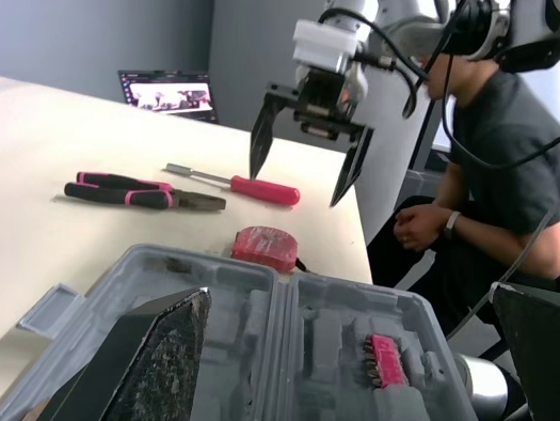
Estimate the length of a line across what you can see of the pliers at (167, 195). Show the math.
Real size: about 15.1 cm
Edge pixels: (68, 183), (226, 203)
Size in pixels = sqrt((226 - 68)^2 + (203 - 183)^2) = 159 px
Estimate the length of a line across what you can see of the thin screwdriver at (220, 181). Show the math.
Real size: about 16.8 cm
Edge pixels: (166, 170), (298, 198)
Size in pixels = sqrt((298 - 166)^2 + (198 - 170)^2) = 135 px
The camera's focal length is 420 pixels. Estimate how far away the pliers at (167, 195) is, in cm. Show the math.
Distance = focal length * real size / size in pixels = 420 * 15.1 / 159 = 39.9 cm
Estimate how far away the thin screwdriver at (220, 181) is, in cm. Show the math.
Distance = focal length * real size / size in pixels = 420 * 16.8 / 135 = 52.3 cm
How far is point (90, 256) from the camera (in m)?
0.325
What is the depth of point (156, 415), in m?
0.068
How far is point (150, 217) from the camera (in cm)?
40.3
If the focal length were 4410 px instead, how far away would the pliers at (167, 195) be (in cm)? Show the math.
Distance = focal length * real size / size in pixels = 4410 * 15.1 / 159 = 418.8 cm
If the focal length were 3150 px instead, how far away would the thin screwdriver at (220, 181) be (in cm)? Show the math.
Distance = focal length * real size / size in pixels = 3150 * 16.8 / 135 = 392.0 cm
